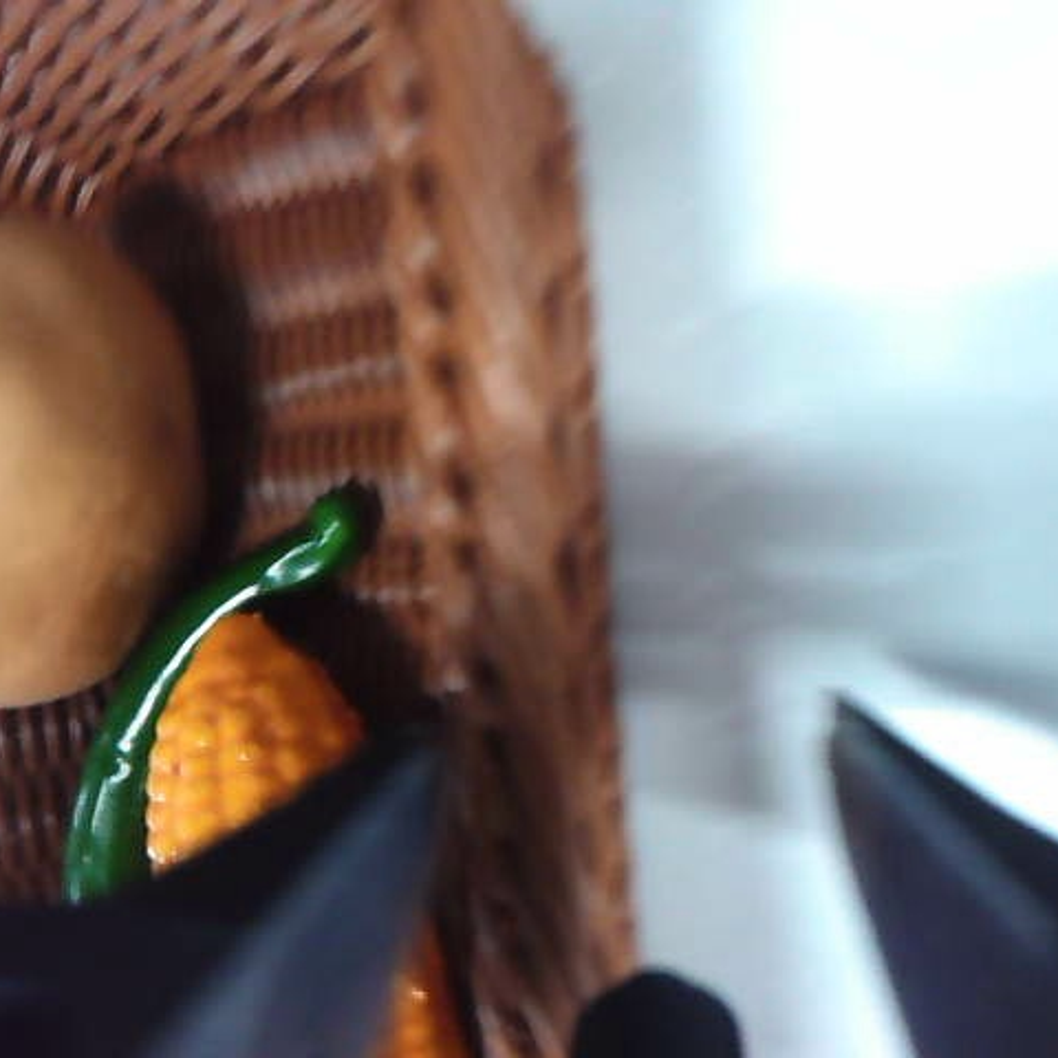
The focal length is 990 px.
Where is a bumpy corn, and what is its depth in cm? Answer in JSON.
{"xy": [252, 752], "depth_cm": 15.9}
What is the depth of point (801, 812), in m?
0.166
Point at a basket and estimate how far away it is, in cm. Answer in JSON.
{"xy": [481, 331], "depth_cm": 10.8}
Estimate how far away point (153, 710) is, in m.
0.183
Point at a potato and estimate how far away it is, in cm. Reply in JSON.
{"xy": [40, 463], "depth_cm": 16.1}
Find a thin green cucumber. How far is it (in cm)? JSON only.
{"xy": [201, 622], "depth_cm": 18.1}
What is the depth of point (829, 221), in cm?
15.2
